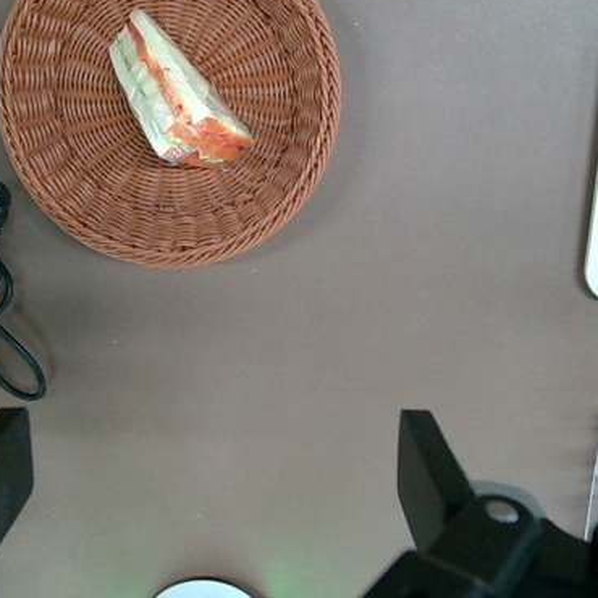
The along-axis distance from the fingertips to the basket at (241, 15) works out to 0.414 m.
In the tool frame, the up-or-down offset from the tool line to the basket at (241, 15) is 0.163 m up.
